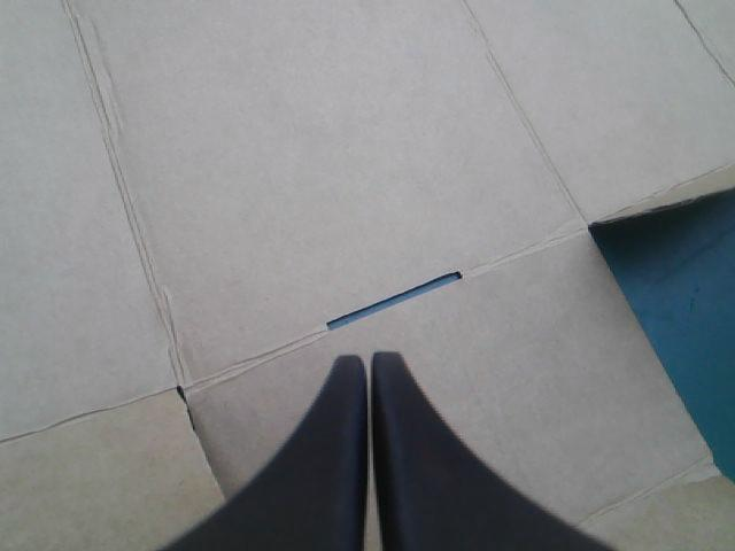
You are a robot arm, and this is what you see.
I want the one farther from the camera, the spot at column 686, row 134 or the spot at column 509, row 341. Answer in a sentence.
In this photo, of the spot at column 686, row 134 and the spot at column 509, row 341, the more distant one is the spot at column 686, row 134.

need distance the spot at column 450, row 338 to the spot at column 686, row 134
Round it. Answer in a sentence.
The distance from the spot at column 450, row 338 to the spot at column 686, row 134 is 15 centimeters.

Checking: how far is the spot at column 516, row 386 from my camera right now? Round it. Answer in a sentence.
The spot at column 516, row 386 appears at a camera distance of 23 centimeters.

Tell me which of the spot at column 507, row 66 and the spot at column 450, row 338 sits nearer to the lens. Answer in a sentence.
The spot at column 507, row 66 and the spot at column 450, row 338 differ in depth, and the closer of them is the spot at column 450, row 338.

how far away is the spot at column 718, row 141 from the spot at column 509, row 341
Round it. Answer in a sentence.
The segment joining the spot at column 509, row 341 and the spot at column 718, row 141 has a length of 15 centimeters.

